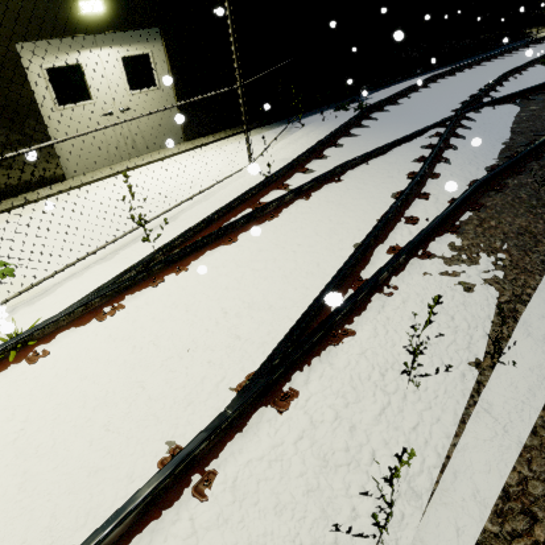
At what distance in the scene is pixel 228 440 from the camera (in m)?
2.65

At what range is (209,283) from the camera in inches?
172

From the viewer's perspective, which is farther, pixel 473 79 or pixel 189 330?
pixel 473 79

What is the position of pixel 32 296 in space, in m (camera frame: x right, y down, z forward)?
(-2.67, 0.26, 4.82)

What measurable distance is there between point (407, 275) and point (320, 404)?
175cm

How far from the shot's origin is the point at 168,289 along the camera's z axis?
436 centimetres

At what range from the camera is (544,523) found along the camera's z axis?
2137mm

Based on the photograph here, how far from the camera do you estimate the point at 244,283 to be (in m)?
4.30

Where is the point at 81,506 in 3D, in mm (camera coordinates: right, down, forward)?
(-1070, 1310, 2422)

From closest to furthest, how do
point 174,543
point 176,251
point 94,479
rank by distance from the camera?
point 174,543 < point 94,479 < point 176,251

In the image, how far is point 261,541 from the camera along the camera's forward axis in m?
2.14

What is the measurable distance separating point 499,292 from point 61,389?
3.80m

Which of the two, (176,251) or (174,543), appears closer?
(174,543)

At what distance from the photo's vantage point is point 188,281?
4.42 metres

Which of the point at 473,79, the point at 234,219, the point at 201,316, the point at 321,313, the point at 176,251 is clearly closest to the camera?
the point at 321,313

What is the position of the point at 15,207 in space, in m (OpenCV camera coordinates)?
(-4.62, -1.17, 7.78)

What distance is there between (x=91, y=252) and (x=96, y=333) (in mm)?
1966

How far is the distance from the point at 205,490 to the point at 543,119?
374 inches

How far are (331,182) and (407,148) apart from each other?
191 cm

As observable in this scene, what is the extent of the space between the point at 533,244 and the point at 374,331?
2.41 metres

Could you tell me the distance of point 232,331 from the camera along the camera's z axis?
143 inches

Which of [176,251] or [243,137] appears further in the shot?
[243,137]

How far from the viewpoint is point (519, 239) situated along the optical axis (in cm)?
454
